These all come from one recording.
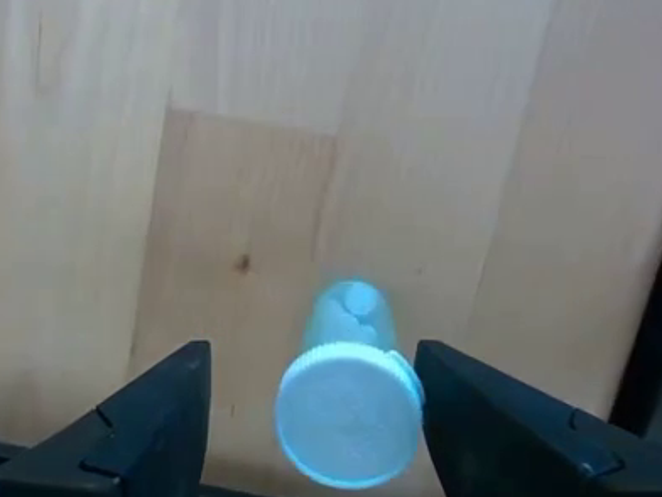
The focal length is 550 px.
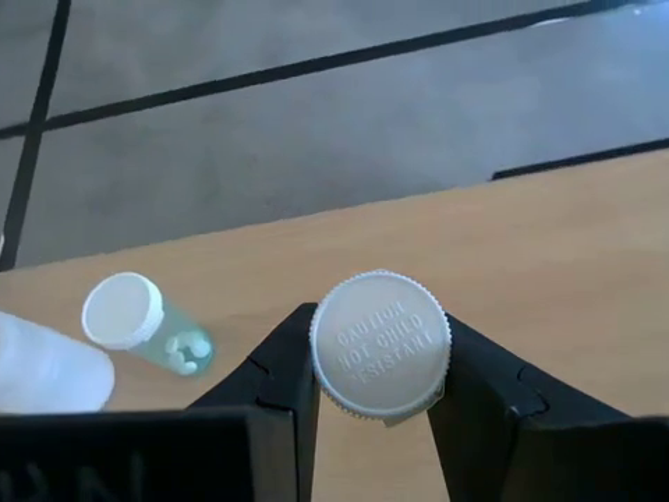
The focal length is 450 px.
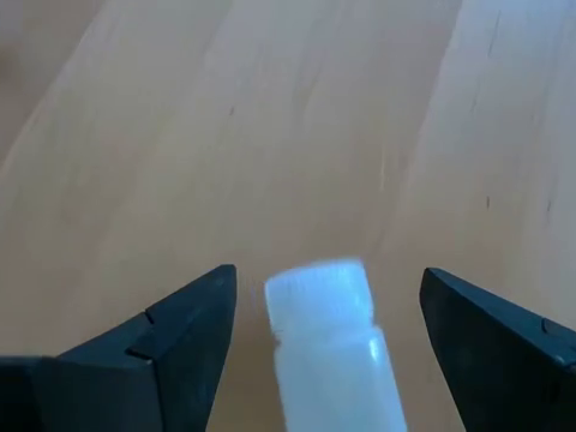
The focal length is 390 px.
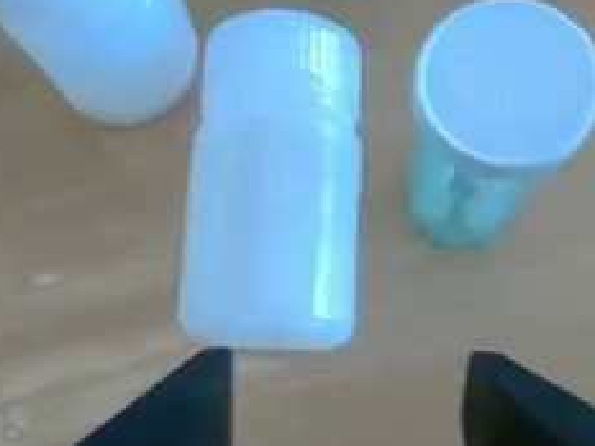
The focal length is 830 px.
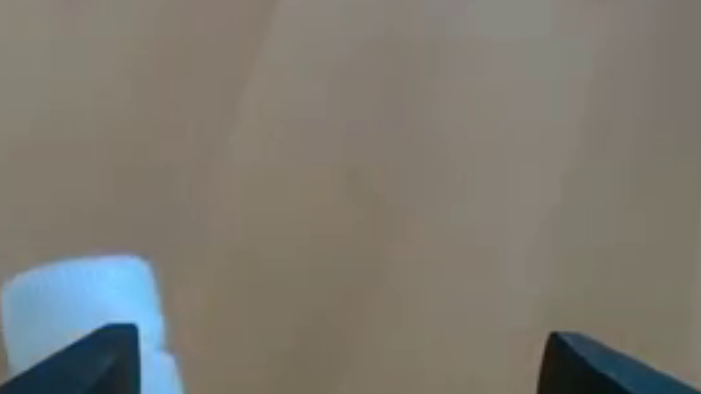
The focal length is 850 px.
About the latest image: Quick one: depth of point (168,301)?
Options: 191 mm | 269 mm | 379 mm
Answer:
191 mm
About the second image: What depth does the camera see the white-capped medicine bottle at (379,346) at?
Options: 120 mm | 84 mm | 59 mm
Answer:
84 mm
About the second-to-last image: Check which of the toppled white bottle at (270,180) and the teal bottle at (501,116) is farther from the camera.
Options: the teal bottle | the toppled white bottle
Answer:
the toppled white bottle
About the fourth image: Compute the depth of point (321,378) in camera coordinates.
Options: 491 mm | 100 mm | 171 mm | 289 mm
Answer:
171 mm
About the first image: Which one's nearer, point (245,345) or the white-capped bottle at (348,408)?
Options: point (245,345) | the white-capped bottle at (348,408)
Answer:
the white-capped bottle at (348,408)
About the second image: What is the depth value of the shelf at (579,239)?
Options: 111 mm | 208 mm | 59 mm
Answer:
208 mm
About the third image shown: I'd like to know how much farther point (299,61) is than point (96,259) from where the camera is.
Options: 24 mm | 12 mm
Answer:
24 mm
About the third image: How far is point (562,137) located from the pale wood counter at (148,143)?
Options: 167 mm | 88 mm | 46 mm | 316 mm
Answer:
167 mm
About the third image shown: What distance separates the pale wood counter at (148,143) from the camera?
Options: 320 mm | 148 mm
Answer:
148 mm
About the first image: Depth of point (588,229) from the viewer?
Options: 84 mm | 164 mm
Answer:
164 mm
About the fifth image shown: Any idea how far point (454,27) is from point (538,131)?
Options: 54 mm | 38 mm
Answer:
38 mm
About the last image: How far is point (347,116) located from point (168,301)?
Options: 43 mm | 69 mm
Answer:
69 mm
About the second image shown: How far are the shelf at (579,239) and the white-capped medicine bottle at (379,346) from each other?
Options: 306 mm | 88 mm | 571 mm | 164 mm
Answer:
164 mm
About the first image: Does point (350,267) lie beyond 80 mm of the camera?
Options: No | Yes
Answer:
Yes
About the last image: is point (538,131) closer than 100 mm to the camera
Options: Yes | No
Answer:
No
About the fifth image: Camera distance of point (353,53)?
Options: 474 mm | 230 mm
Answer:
230 mm
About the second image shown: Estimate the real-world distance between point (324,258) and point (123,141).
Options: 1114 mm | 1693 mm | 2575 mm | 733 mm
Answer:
1693 mm
